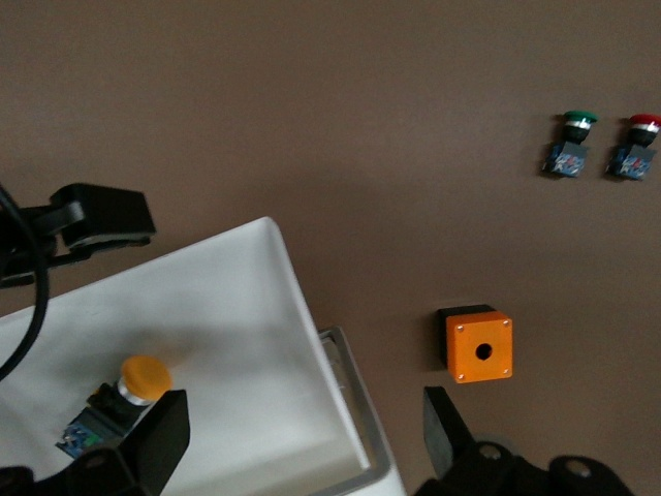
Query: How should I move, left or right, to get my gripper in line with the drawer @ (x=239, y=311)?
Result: Left
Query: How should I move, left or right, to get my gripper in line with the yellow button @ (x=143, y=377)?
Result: Left
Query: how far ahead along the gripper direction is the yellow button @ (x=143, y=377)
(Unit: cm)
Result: Approximately 11.5 cm
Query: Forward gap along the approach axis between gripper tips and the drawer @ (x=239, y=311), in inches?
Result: Approximately 5.5 in
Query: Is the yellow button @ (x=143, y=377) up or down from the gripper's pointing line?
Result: Down
